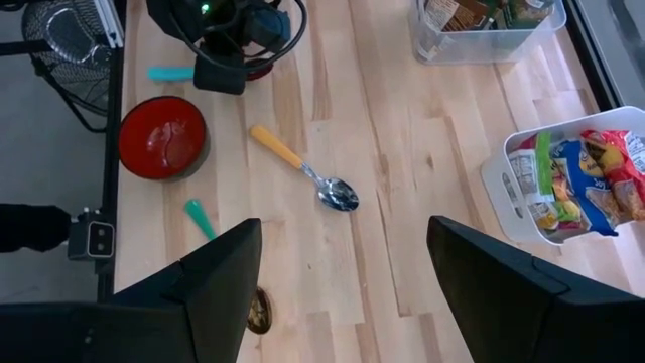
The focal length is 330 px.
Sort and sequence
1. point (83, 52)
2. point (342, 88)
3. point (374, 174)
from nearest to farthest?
point (374, 174), point (342, 88), point (83, 52)

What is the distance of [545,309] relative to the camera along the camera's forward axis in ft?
0.193

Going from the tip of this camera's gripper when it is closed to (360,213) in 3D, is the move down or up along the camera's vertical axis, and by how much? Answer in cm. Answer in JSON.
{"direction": "down", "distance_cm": 2.7}

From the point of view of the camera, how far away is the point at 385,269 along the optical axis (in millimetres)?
431

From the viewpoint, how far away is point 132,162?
410mm

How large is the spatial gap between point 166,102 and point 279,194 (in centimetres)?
19.1

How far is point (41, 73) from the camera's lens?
1.108 meters

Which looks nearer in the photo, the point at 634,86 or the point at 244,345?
the point at 244,345

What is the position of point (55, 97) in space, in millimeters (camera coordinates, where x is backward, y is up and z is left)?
(-1411, 359, 1148)

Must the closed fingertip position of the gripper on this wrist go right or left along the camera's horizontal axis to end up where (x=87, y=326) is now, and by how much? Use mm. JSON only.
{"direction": "left", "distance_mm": 37}

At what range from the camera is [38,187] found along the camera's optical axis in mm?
1301

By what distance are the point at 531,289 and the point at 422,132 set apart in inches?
17.59

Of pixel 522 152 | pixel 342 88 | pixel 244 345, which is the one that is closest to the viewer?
pixel 522 152

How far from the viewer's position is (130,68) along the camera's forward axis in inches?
20.25

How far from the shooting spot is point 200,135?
1.394 ft

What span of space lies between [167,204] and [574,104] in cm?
62.2

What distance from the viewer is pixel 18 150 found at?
1.344 metres

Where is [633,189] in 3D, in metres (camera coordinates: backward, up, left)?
(-0.349, -0.010, -0.336)

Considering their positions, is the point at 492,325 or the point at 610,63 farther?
the point at 610,63

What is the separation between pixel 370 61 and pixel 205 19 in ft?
0.923

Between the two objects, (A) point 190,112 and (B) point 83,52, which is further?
(B) point 83,52

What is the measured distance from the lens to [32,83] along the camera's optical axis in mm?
1433

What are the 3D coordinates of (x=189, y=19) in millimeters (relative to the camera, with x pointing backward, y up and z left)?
(-304, 149, 122)

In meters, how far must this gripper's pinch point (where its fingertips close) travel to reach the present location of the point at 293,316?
0.346

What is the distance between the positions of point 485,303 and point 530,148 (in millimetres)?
355

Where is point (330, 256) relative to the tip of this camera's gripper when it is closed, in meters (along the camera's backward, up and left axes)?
(-0.327, -0.083, -0.002)

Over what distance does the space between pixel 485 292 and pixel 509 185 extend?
37.5cm
